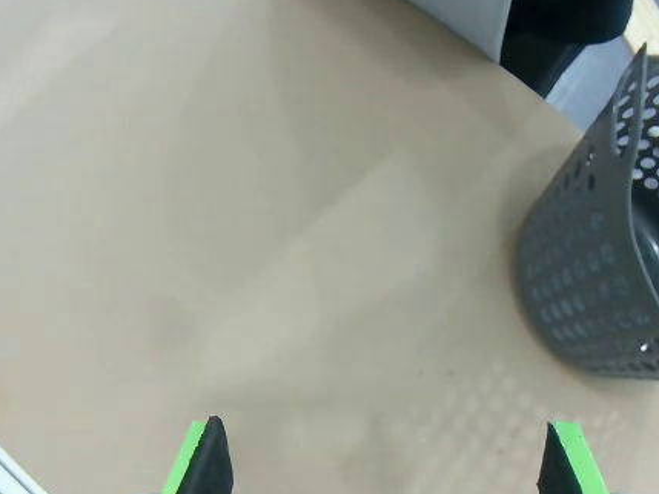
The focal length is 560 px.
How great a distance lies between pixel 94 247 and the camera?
45.2 cm

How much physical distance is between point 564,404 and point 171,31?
1.725ft

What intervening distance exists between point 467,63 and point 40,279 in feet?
1.53

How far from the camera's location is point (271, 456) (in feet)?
1.37

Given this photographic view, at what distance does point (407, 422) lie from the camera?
438 mm

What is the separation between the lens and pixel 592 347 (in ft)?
1.28

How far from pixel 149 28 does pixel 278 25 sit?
0.13m

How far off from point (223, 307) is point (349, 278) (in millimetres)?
108

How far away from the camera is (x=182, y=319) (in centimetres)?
44.3

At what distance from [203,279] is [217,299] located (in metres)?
0.02

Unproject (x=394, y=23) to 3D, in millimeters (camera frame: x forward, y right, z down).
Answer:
(558, 64, -239)

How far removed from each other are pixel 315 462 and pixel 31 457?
24.0 cm

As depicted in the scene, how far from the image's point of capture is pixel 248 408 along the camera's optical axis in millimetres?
428

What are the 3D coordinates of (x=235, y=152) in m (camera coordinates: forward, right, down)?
(0.493, -0.085, -0.085)

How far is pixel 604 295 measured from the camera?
13.15 inches

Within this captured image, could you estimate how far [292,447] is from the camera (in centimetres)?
42.2

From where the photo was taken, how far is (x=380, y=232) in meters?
0.48

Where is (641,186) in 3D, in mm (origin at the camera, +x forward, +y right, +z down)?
(499, 313, -66)

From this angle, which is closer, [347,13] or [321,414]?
[321,414]

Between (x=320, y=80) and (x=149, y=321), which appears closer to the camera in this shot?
(x=149, y=321)

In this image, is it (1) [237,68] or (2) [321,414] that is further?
(1) [237,68]
